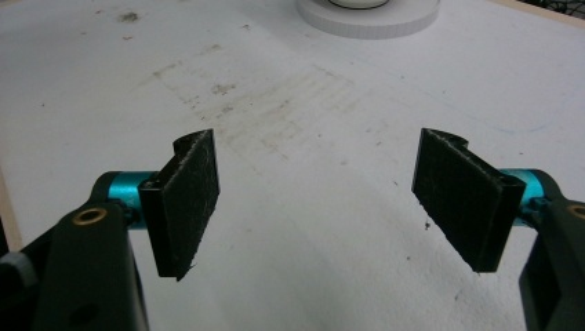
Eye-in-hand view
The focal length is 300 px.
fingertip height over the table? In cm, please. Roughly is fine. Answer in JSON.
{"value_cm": 7}

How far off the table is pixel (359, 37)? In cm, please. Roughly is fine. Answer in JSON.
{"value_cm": 0}

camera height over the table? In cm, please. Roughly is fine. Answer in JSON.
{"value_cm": 16}

